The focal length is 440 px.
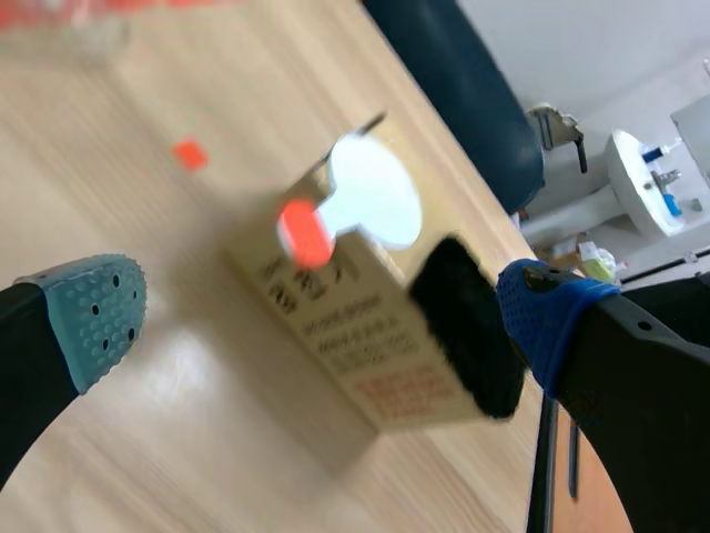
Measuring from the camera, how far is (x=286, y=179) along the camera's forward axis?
33.5cm

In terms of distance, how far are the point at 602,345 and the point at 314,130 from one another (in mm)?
340

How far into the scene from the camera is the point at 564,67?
2.011 metres

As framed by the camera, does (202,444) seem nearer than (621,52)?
Yes

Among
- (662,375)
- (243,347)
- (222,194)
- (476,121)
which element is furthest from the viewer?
(476,121)

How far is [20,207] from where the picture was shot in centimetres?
20.3

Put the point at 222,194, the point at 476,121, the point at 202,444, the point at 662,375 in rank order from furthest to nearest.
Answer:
the point at 476,121, the point at 222,194, the point at 202,444, the point at 662,375

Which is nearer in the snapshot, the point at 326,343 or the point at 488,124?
the point at 326,343

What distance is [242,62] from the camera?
0.345 metres

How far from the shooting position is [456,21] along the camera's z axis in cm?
61.0

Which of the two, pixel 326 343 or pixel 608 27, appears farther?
pixel 608 27

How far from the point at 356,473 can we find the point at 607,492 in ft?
1.370

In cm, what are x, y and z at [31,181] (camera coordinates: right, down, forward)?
(-16.2, -4.0, 21.0)

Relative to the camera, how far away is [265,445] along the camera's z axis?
0.811 feet

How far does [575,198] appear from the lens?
2.490m

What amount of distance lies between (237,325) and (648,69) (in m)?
2.646

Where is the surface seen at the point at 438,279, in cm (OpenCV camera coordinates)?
(4.2, 0.8, 23.7)

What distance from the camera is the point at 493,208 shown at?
0.596 m

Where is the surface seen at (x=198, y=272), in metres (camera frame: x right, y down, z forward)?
(-0.097, 0.005, 0.256)

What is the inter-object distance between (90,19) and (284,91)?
0.147m

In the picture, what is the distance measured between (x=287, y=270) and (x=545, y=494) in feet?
1.167

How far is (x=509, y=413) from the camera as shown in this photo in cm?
25.3

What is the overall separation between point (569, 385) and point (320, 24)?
46.0cm
